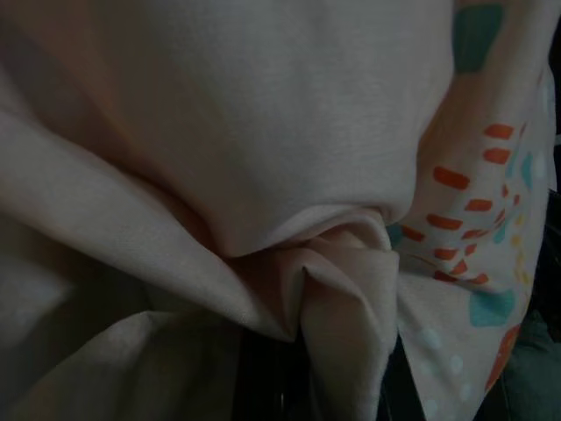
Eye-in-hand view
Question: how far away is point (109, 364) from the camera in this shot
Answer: ~6.9 centimeters

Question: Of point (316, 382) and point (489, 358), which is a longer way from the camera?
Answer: Point (489, 358)

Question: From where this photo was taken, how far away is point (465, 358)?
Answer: ~10.9 centimeters

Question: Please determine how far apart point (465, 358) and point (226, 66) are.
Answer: ~10.7 centimeters

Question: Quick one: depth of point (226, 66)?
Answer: ~7.0 centimeters

